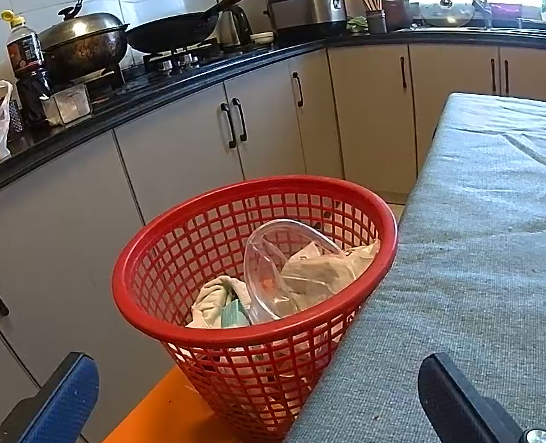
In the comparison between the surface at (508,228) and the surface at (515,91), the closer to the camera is the surface at (508,228).
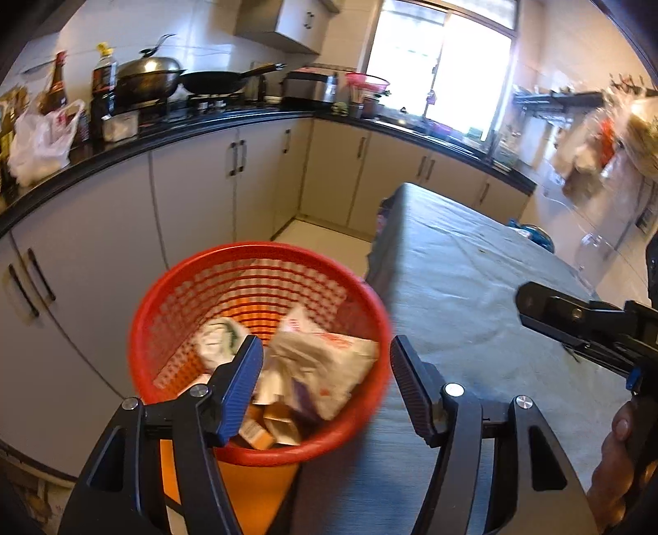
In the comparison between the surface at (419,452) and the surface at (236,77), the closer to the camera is the surface at (419,452).
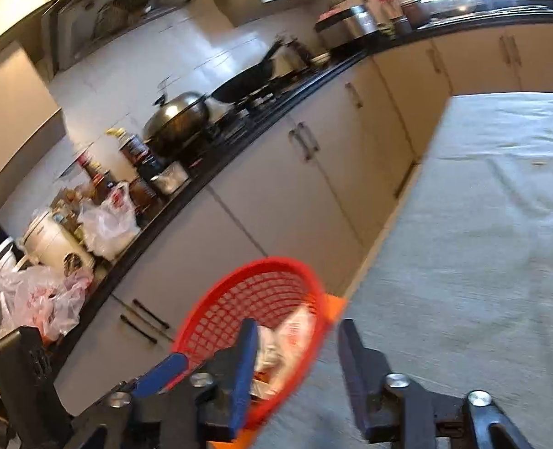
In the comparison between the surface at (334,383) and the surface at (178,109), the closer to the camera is the surface at (334,383).
